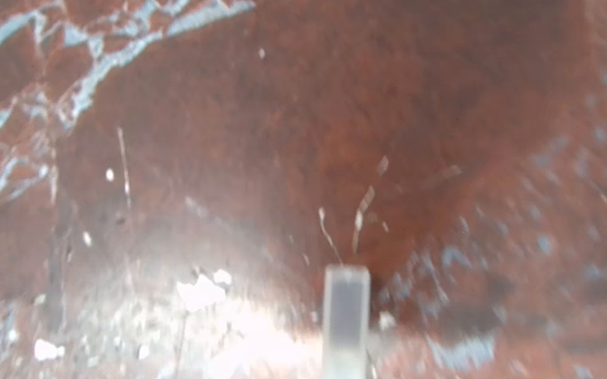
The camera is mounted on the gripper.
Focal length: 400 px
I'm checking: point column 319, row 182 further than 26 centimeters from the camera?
no
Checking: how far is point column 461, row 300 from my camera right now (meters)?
From where the picture was taken, point column 461, row 300 is about 0.108 meters away.
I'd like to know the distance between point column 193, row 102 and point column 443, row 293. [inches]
Between point column 193, row 102 and point column 443, row 293, the distance is 3.2 inches.
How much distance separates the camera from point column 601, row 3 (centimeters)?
From the lens, point column 601, row 3 is about 8.6 centimeters away.
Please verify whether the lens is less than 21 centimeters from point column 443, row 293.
yes
